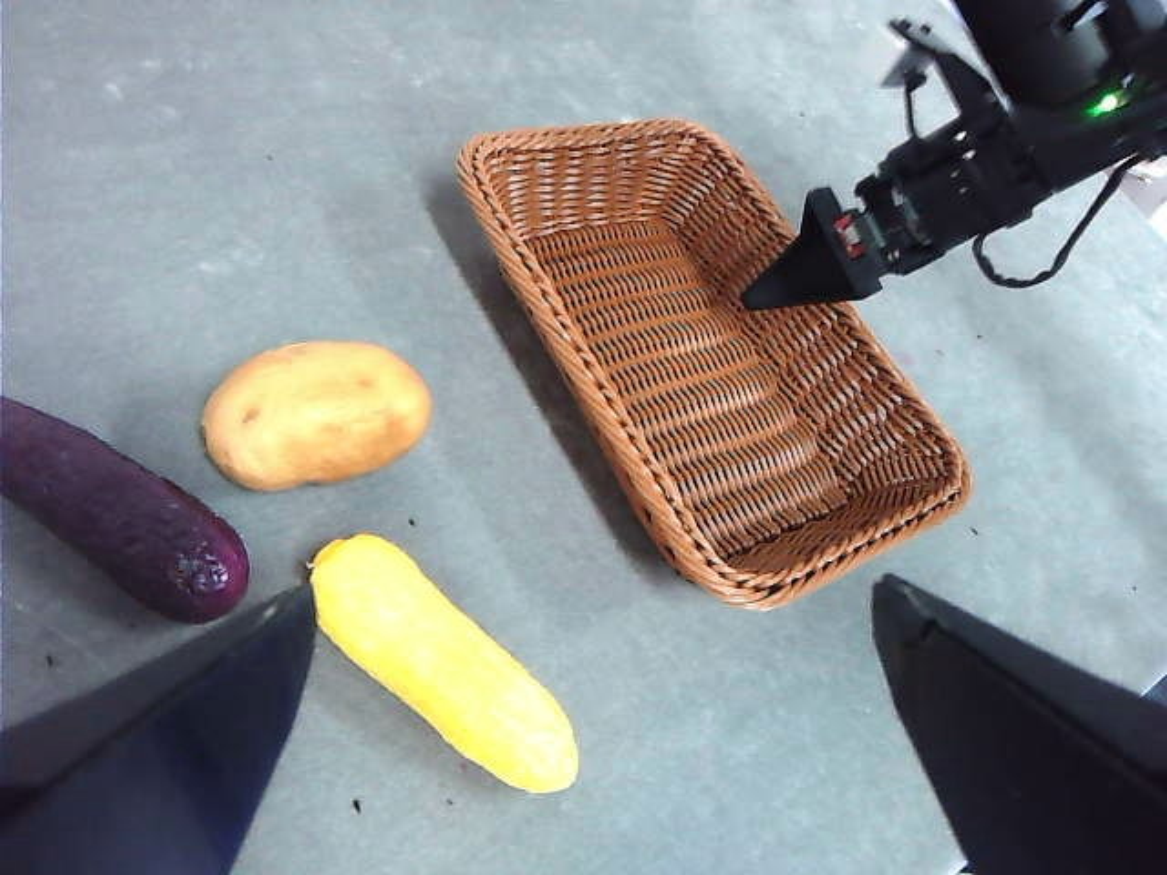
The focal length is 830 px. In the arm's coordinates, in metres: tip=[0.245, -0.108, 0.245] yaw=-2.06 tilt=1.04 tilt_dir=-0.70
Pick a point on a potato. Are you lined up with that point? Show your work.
Potato: at (318, 416)
Going straight down, the gripper lands at: (396, 871)
Gap right in the picture ≈ -0.063 m
Gap up in the picture ≈ 0.158 m
Picture right, in the arm's axes = (cos(yaw), sin(yaw)) = (cos(-2.06), sin(-2.06)) = (-0.470, -0.883)
Picture up, in the arm's axes = (-sin(yaw), cos(yaw)) = (0.883, -0.470)
Move = gap right * picture right + gap up * picture up = -0.063 * (-0.470, -0.883) + 0.158 * (0.883, -0.470) = (0.169, -0.019) m
Goal = tip + move = (0.245, -0.108) + (0.169, -0.019) = (0.414, -0.127) m
Distance to move = sqrt(0.169^2 + (-0.019)^2) = 0.170 m
Lined up (within 0.02 m)? 0.170 >= 0.02, so no
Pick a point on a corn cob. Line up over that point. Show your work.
Corn cob: at (442, 660)
Going straight down, the gripper lands at: (396, 871)
Gap right in the picture ≈ 0.002 m
Gap up in the picture ≈ 0.067 m
Picture right, in the arm's axes = (cos(yaw), sin(yaw)) = (cos(-2.06), sin(-2.06)) = (-0.470, -0.883)
Picture up, in the arm's axes = (-sin(yaw), cos(yaw)) = (0.883, -0.470)
Move = gap right * picture right + gap up * picture up = 0.002 * (-0.470, -0.883) + 0.067 * (0.883, -0.470) = (0.058, -0.033) m
Goal = tip + move = (0.245, -0.108) + (0.058, -0.033) = (0.303, -0.141) m
Distance to move = sqrt(0.058^2 + (-0.033)^2) = 0.067 m
Already lined up (within 0.02 m)? 0.067 >= 0.02, so no
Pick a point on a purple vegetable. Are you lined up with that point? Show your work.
Purple vegetable: at (121, 516)
Going straight down, the gripper lands at: (396, 871)
Gap right in the picture ≈ -0.122 m
Gap up in the picture ≈ 0.105 m
Picture right, in the arm's axes = (cos(yaw), sin(yaw)) = (cos(-2.06), sin(-2.06)) = (-0.470, -0.883)
Picture up, in the arm's axes = (-sin(yaw), cos(yaw)) = (0.883, -0.470)
Move = gap right * picture right + gap up * picture up = -0.122 * (-0.470, -0.883) + 0.105 * (0.883, -0.470) = (0.150, 0.058) m
Goal = tip + move = (0.245, -0.108) + (0.150, 0.058) = (0.395, -0.050) m
Distance to move = sqrt(0.150^2 + 0.058^2) = 0.161 m
Lined up (within 0.02 m)? 0.161 >= 0.02, so no
